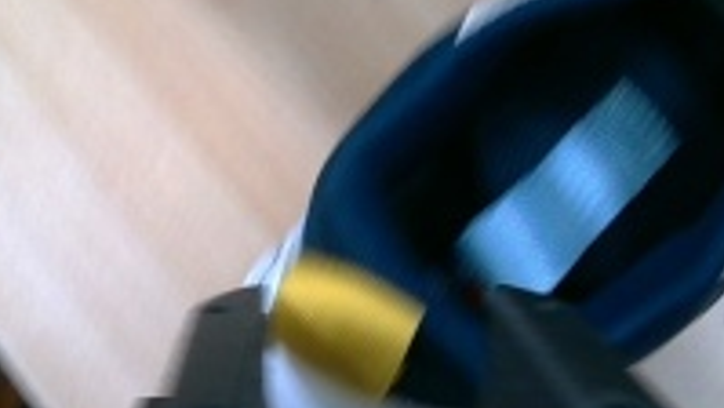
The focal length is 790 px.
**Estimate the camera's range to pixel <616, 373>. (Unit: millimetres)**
Roughly 79 millimetres

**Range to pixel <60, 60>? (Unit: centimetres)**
Roughly 25 centimetres

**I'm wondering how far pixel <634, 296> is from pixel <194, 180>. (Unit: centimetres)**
Roughly 14 centimetres

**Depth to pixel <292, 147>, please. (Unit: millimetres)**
Roughly 240 millimetres

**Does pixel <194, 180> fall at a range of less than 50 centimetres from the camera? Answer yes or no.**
Yes

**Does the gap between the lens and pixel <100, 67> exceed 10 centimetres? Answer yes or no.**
Yes

